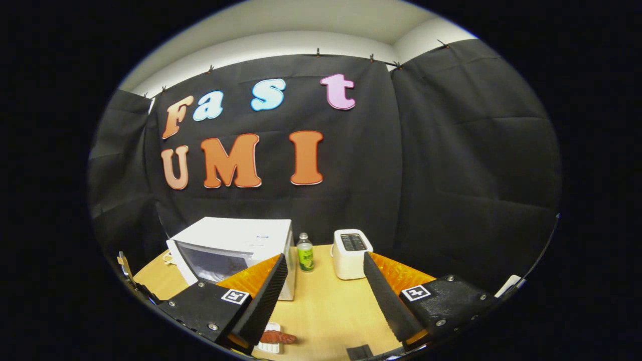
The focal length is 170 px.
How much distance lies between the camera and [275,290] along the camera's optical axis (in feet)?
0.325

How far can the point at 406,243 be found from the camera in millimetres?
829

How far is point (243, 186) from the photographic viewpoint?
764 millimetres

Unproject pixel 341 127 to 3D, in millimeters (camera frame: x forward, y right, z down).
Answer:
(811, 105, -353)

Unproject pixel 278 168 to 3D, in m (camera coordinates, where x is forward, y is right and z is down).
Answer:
(0.782, -0.219, -0.091)

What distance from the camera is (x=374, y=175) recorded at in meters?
0.855

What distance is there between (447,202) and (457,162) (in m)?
0.219

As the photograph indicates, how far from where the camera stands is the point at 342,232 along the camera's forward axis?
654 mm

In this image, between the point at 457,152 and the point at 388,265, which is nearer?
the point at 388,265

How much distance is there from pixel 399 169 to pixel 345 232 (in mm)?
532

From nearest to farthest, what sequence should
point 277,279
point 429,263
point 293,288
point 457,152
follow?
1. point 277,279
2. point 293,288
3. point 457,152
4. point 429,263

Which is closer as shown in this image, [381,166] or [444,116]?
[444,116]

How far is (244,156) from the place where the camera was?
29.08 inches

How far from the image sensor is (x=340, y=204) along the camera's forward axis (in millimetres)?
866

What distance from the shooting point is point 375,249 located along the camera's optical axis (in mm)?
916

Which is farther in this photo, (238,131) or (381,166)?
(381,166)

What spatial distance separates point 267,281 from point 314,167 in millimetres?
741

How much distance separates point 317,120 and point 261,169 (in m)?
0.409

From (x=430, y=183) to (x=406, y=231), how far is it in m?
0.372

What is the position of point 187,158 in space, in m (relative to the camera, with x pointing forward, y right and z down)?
(0.688, -0.794, -0.177)

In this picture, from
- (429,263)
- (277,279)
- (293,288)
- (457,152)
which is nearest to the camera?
(277,279)

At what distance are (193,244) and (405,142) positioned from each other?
3.832 feet

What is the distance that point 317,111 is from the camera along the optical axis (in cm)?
77.4
